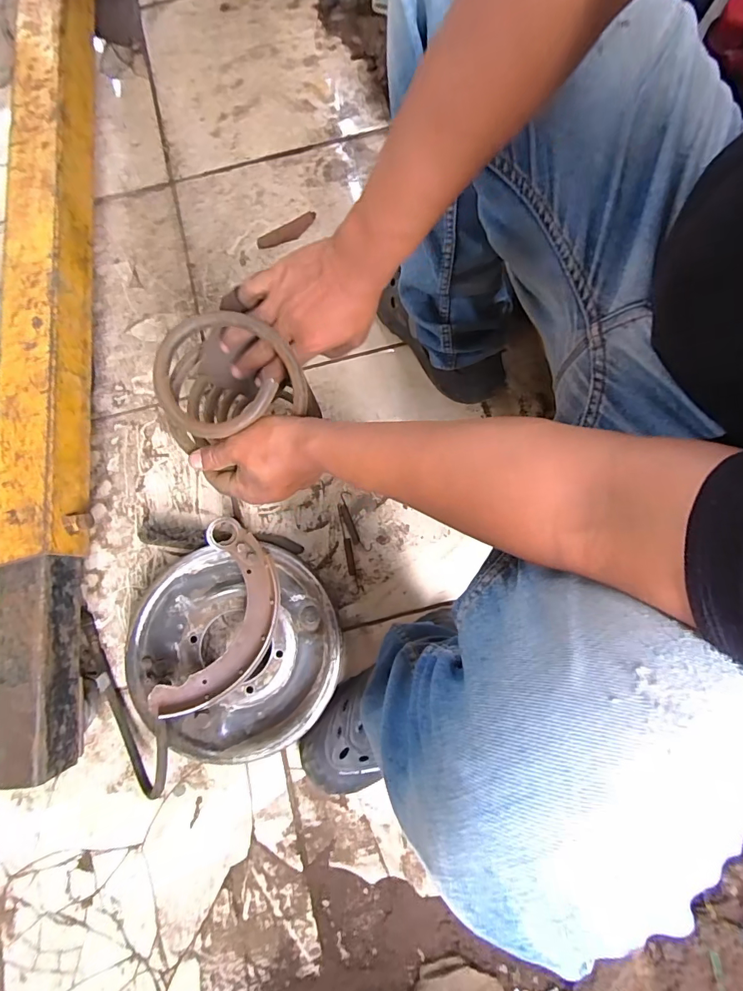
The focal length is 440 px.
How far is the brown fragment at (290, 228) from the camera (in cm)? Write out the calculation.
Opposite edges: (258, 248), (316, 218)
Real size parallel to the image plane ≈ 10.9 cm
Apparent size = √((316 - 258)² + (248 - 218)²) = 65 px
Distance = focal length · real size / apparent size = 440 · 10.9 / 65 = 73.8 cm
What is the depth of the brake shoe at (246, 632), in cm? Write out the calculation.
Opposite edges: (232, 518), (162, 716)
Real size parallel to the image plane ≈ 26.5 cm
Apparent size = √((232 - 162)² + (716 - 518)²) = 210 px
Distance = focal length · real size / apparent size = 440 · 26.5 / 210 = 55.5 cm
